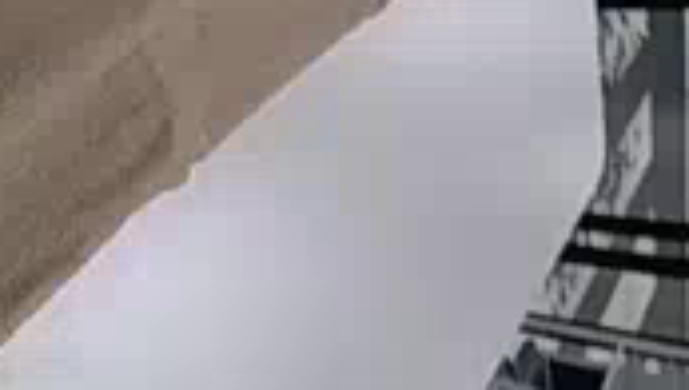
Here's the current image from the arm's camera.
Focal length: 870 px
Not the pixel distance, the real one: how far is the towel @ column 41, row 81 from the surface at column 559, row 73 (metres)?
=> 0.662
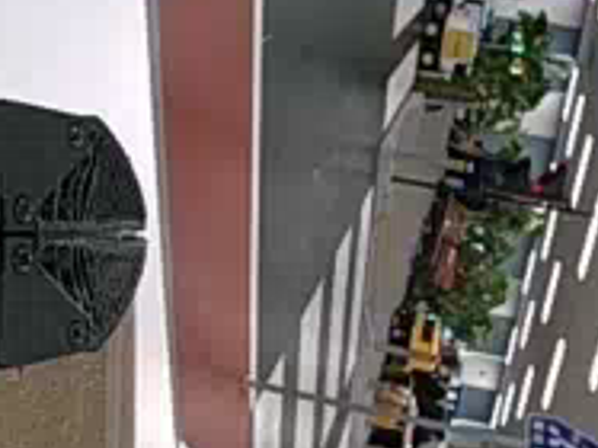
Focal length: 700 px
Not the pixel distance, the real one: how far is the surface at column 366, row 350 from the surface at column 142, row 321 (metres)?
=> 7.836
